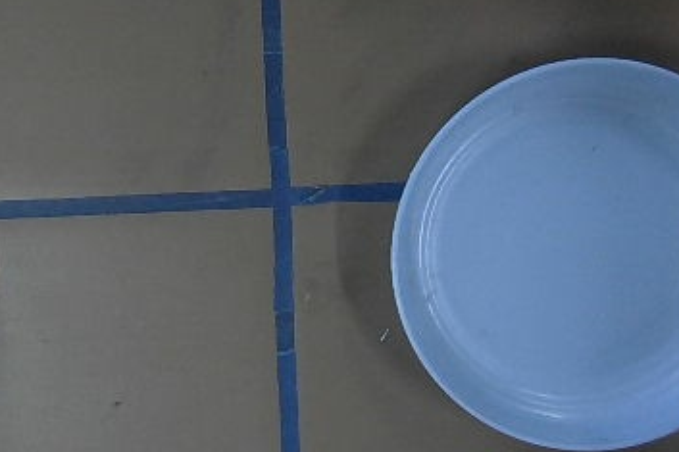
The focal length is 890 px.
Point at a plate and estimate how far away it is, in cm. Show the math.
Location: (595, 233)
Edges: (591, 60), (591, 449)
Span in pixels = 449 - 60 = 389 px
Physical span: about 20.1 cm
Distance from the camera = focal length * physical span / span in pixels = 890 * 20.1 / 389 = 46.0 cm
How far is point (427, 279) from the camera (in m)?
0.473
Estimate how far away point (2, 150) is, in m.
0.486
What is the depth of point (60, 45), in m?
0.481
